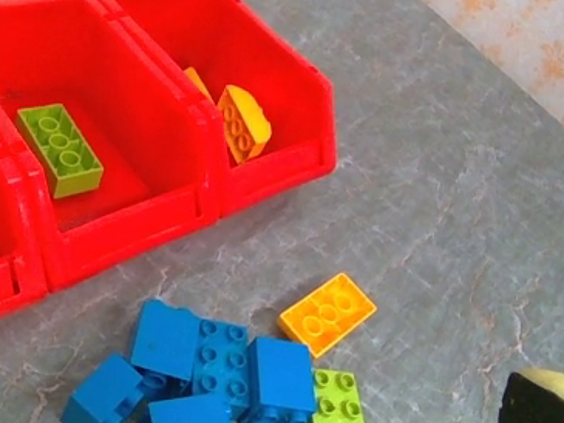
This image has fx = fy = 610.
How far does the orange brick located at (x=328, y=314) lie from the point of view of this shot? Tell me briefly.
Answer:
Looks like 0.387 m.
Tell me how far it is between the orange brick located at (x=328, y=314) and point (x=124, y=292). Tell me briefly.
Answer:
About 0.126 m apart.
Depth reading at point (x=189, y=13)? Tell me briefly.
Answer:
Somewhere near 0.476 m.
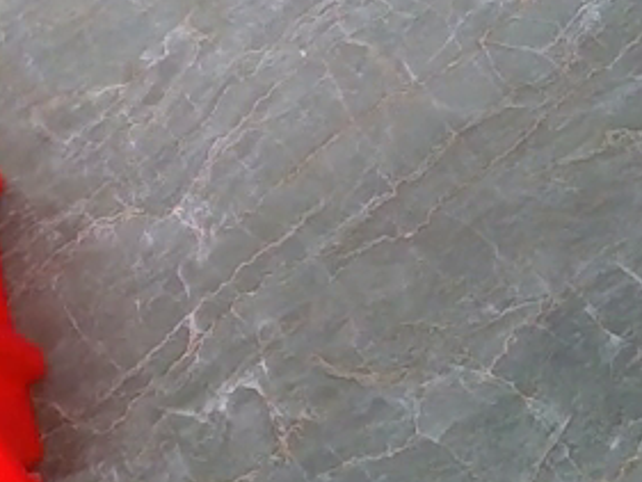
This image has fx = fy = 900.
How far does the table located at (x=524, y=133) lie from the point of view of this shot? Tell me briefly.
Answer:
Looks like 0.284 m.
Tell me how far it is between the table located at (x=524, y=133) and point (x=508, y=51). Tell me briefly.
Answer:
About 0.033 m apart.
Depth reading at point (x=33, y=113)? Tell me briefly.
Answer:
Somewhere near 0.369 m.
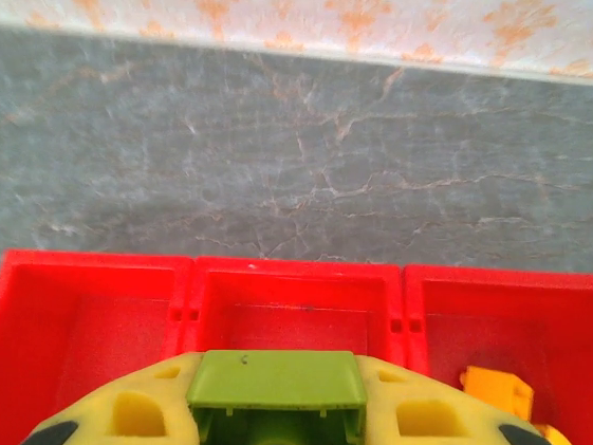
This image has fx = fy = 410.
How far does the containers located at (x=189, y=281) lie from the point of view of this shot? Tell me briefly.
Answer:
Looks like 0.237 m.
Tell me how far it is between point (x=89, y=354) and the containers located at (x=189, y=281). Tell me briefly.
Answer:
About 0.125 m apart.
Depth reading at point (x=280, y=161)? Tell me briefly.
Answer:
Somewhere near 0.359 m.
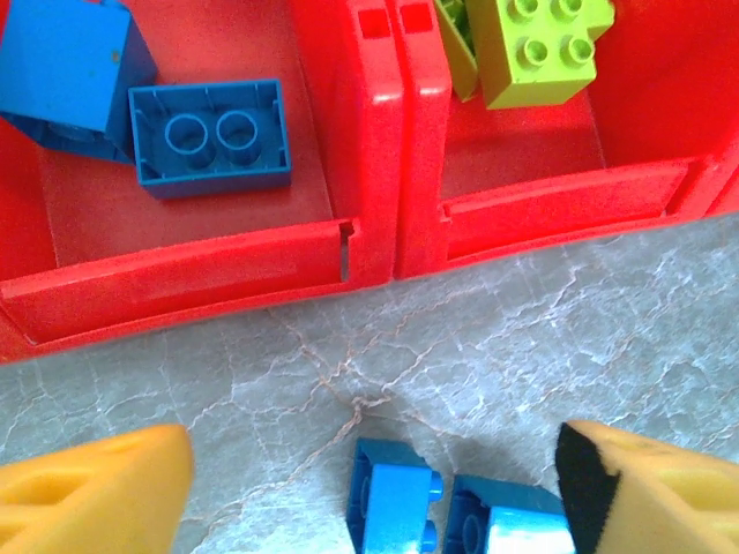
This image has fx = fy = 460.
How far does the tabletop located at (x=231, y=382) lie from the point of view of this shot? Tell me briefly.
Answer:
Looks like 0.164 m.
Tell me how far it is between point (x=726, y=330) and the tabletop located at (x=231, y=382). Tell me briefly.
Answer:
About 0.216 m apart.
Depth reading at point (x=373, y=125)? Tell me briefly.
Answer:
Somewhere near 0.104 m.
